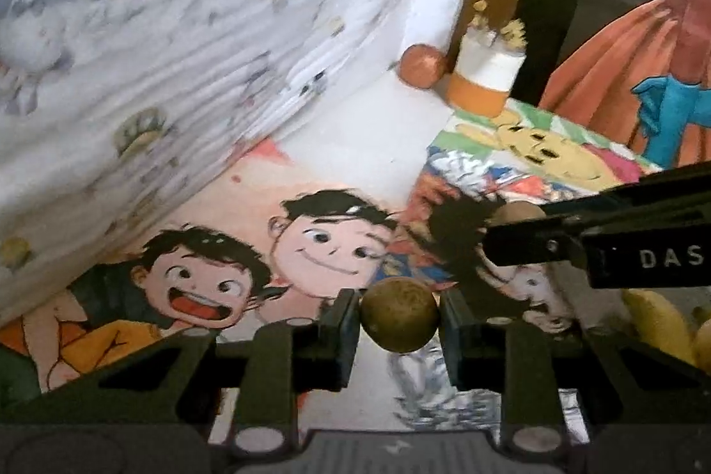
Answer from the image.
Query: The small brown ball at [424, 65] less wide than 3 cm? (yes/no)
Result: no
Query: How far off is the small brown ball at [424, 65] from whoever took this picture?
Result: 61.6 cm from the camera.
